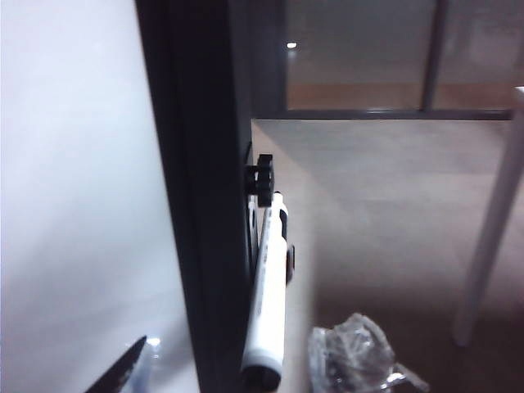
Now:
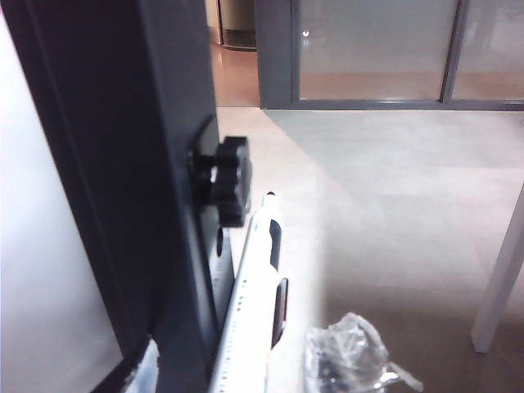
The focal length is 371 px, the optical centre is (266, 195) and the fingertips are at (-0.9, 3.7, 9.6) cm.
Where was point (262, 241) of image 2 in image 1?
[275, 222]
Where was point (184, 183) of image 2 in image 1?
[242, 180]
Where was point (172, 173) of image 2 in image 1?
[240, 173]
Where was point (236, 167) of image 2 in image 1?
[269, 172]
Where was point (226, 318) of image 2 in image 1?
[256, 268]
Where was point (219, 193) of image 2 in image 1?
[260, 186]
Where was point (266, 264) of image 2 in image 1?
[279, 236]
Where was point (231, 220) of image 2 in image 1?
[268, 201]
